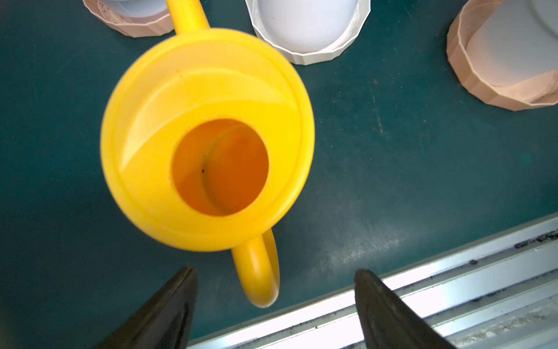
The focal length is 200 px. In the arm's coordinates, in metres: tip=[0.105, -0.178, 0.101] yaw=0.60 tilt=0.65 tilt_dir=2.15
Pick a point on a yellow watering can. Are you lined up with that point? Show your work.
Yellow watering can: pixel (194, 90)
Spot straight below the gripper: (276, 280)
Offset right in the picture ≈ -0.037 m
Offset up in the picture ≈ 0.082 m
Picture right, in the arm's axes = (cos(yaw), sin(yaw)) = (cos(0.60), sin(0.60)) = (0.825, 0.565)
Picture up, in the arm's axes = (-sin(yaw), cos(yaw)) = (-0.565, 0.825)
Move = offset right * picture right + offset up * picture up = -0.037 * (0.825, 0.565) + 0.082 * (-0.565, 0.825) = (-0.077, 0.047) m
Goal = tip + move = (0.105, -0.178) + (-0.077, 0.047) = (0.028, -0.131) m
Distance to move = sqrt((-0.077)^2 + 0.047^2) = 0.090 m
Lined up (within 0.02 m)? 0.090 >= 0.02, so no
